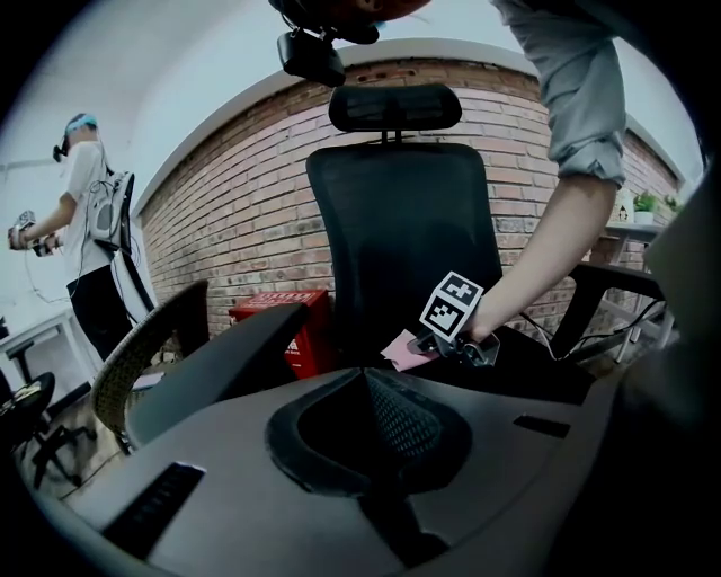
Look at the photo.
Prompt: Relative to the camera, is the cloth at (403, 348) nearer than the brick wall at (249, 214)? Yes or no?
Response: Yes

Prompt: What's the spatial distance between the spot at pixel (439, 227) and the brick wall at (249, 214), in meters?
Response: Straight line: 0.755 meters.

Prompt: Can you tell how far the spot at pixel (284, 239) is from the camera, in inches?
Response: Depth: 25.3 inches.

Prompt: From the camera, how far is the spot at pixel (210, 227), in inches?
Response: That's 28.0 inches.

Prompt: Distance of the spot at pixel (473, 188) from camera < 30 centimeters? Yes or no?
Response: No

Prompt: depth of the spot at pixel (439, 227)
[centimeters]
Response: The spot at pixel (439, 227) sits about 38.4 centimeters away.

